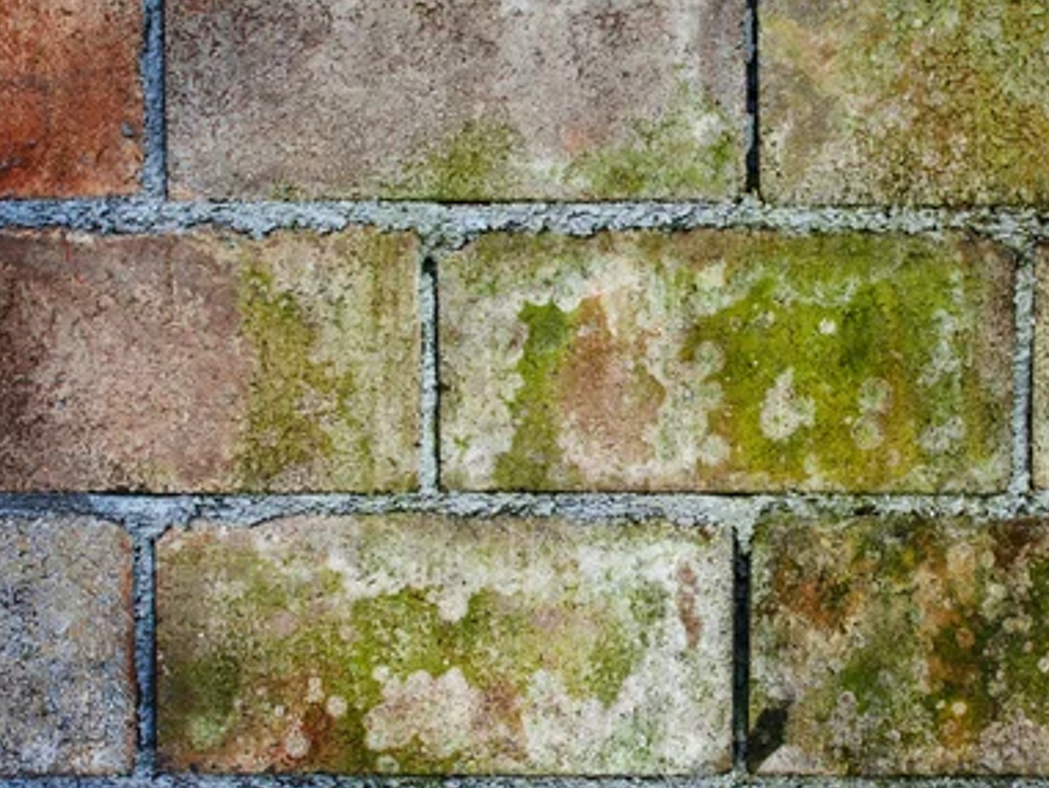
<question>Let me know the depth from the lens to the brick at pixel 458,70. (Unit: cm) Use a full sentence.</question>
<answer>The brick at pixel 458,70 lies at roughly 63.9 cm from the camera.</answer>
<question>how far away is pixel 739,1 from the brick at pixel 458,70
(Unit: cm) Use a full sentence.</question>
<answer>Measured in 3D, the distance from the brick at pixel 458,70 to pixel 739,1 is 10.8 cm.</answer>
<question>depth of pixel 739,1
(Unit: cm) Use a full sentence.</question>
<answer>Pixel 739,1 appears at a camera distance of 63.9 cm.</answer>
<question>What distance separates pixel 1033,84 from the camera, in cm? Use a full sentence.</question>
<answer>From the lens, pixel 1033,84 is about 64.2 cm away.</answer>
